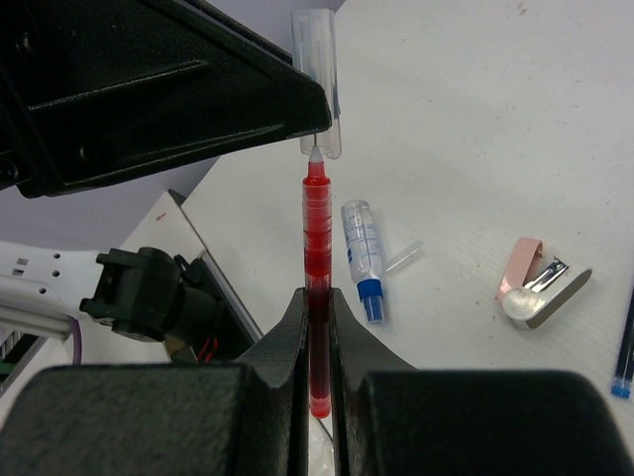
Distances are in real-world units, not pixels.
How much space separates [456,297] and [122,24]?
1.005 ft

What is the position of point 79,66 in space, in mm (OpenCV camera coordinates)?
(-67, -48, 105)

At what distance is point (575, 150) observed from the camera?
32.9cm

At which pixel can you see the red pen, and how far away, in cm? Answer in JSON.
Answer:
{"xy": [316, 227], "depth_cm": 12.6}

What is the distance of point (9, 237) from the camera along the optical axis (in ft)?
1.891

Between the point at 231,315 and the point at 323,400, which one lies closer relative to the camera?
the point at 323,400

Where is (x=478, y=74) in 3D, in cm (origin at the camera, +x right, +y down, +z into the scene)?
(16.6, -18.3, 41.7)

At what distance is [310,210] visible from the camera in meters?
0.124

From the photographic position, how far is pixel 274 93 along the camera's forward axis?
0.108 m

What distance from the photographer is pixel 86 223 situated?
0.631 metres

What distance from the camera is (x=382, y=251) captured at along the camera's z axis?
15.54 inches

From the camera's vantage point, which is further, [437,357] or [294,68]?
[437,357]

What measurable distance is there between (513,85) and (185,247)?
1.551ft

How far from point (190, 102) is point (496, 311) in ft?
0.938

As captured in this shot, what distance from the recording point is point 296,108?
0.110 m

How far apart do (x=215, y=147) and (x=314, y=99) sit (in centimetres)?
3.2

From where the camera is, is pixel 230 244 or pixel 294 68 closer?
pixel 294 68

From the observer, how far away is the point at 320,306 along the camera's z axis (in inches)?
5.30
